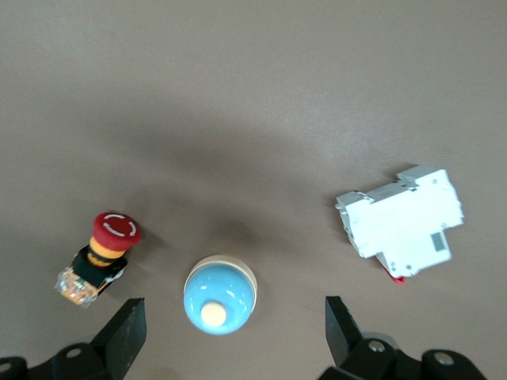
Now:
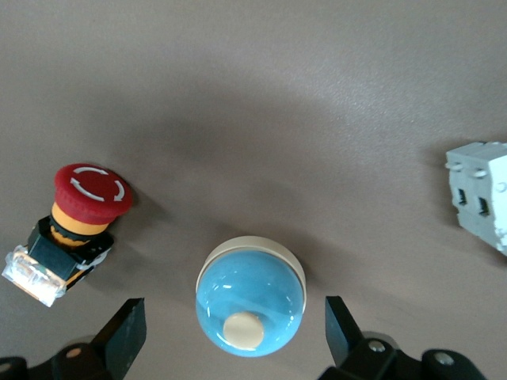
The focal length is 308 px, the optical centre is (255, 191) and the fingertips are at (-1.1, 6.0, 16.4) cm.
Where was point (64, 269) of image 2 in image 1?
[97, 281]
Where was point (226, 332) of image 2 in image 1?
[203, 317]
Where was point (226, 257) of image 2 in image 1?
[202, 269]
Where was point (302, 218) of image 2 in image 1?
[251, 241]
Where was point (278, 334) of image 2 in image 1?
[237, 317]
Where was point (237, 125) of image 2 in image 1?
[207, 184]
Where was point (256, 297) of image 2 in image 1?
[222, 293]
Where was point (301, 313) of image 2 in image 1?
[253, 303]
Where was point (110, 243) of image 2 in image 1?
[125, 263]
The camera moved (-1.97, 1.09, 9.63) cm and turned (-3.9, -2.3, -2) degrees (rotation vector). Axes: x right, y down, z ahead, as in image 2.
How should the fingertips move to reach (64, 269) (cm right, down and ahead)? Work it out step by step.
Same point in image 1: (97, 281)
Lens distortion: small
Corrected for the turn = (97, 281) rotated by (3.9, 2.3, 2) degrees = (112, 252)
Disparity in x = 112 - 64 = 48 px
Pixels from centre = 112 - 255 = -143 px
Depth = (focal length * move right - pixels from centre * move ahead) / disparity = (308 * (-1.97) - (-143) * 9.63) / 48 = (-606.76 - (-1377.09)) / 48 = 770.33 / 48 = 16.0 cm
Right of the camera ~ -10.0 cm
Down from the camera ~ 4.2 cm
Offset = (right, down, depth) - fingertips = (-10.0, 4.2, 16.0) - (-1.1, 6.0, 16.4) = (-8.9, -1.8, -0.4) cm
Between the fingers? no
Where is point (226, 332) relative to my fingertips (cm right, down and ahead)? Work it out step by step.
Same point in image 1: (203, 317)
Lens distortion: small
Corrected for the turn = (203, 317) rotated by (3.9, 2.3, 2) degrees = (213, 291)
Disparity in y = 291 - 332 = -41 px
Pixels from centre = 291 - 191 = 100 px
Depth = (focal length * move down - pixels from centre * move ahead) / disparity = (308 * 1.09 - 100 * 9.63) / (-41) = (335.72 - 963) / (-41) = -627.28 / (-41) = 15.3 cm
Right of the camera = (x - centre x) * depth / focal length = (226 - 255) * 15.3 / 308 = -1.4 cm
Down from the camera = (y - centre y) * depth / focal length = (332 - 191) * 15.3 / 308 = 7.0 cm
Offset = (right, down, depth) - fingertips = (-1.4, 7.0, 15.3) - (-1.1, 6.0, 16.4) = (-0.3, 1.0, -1.1) cm
Between the fingers? yes
